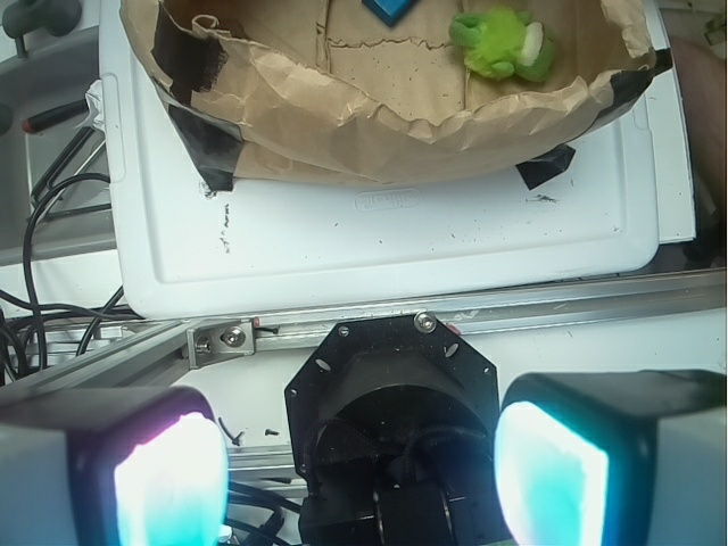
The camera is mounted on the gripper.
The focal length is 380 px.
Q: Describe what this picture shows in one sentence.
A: A gripper with two glowing fingers points toward a workspace where a brown paper container, holding a fuzzy green toy and a blue object, sits on a white plastic surface beside metal rails and cables.
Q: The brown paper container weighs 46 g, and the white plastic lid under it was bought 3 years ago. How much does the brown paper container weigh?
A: 46 g
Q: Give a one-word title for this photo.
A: Workbench
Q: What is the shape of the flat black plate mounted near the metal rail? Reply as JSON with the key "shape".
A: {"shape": "octagon"}
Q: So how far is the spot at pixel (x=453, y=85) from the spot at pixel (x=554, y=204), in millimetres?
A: approx 112 mm
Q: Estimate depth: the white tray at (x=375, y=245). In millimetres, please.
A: I'd estimate 265 mm.
